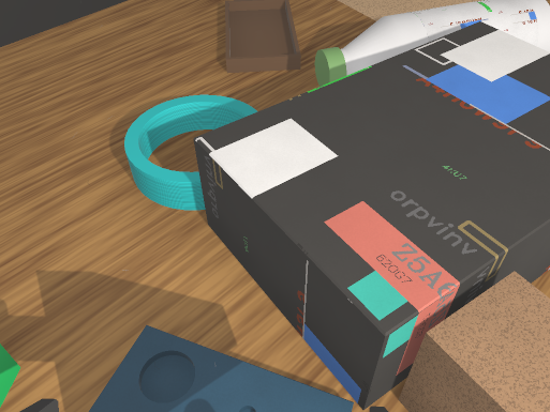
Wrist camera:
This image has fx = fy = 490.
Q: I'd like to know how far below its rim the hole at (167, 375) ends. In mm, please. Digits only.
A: 5
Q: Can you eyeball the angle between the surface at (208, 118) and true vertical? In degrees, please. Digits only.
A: 0
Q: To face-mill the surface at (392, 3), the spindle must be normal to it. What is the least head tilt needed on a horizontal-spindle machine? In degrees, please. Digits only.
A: 72
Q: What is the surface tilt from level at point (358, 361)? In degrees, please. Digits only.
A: 90
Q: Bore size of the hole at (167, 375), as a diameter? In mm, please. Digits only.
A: 25
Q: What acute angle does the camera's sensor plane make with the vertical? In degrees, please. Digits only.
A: 45
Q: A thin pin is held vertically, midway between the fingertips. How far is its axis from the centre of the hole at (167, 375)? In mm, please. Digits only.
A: 54
